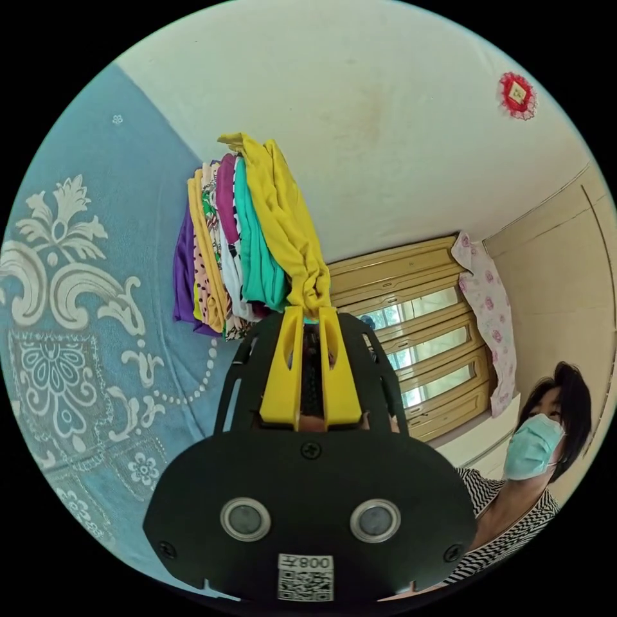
Depth estimate for the spot at pixel (x=202, y=347), please. Reply in plain English.
The range from the camera to the spot at pixel (x=202, y=347) is 0.28 metres.
distance the spot at pixel (x=362, y=281) and the spot at pixel (x=202, y=347)
Reply in plain English.
Going straight from the spot at pixel (x=362, y=281) to the spot at pixel (x=202, y=347) covers 1.39 metres.
ok so the spot at pixel (x=189, y=429) and the spot at pixel (x=353, y=292), which one is further away from the camera in this shot
Reply in plain English.
Depth comparison of the spot at pixel (x=189, y=429) and the spot at pixel (x=353, y=292): the farther is the spot at pixel (x=353, y=292).
Does the spot at pixel (x=421, y=409) lie beyond 0.9 metres of the camera?
yes
Tell me if the spot at pixel (x=362, y=281) is beyond 0.7 metres from the camera.
yes
Is the spot at pixel (x=438, y=301) out past 0.7 metres from the camera?
yes
